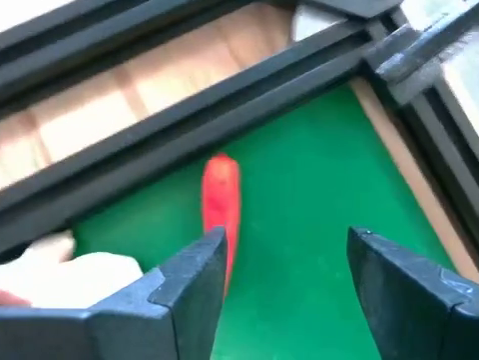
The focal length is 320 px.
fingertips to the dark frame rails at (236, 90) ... 1 inch left; 2 inches up; 1 inch forward
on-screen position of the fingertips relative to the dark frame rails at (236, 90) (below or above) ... below
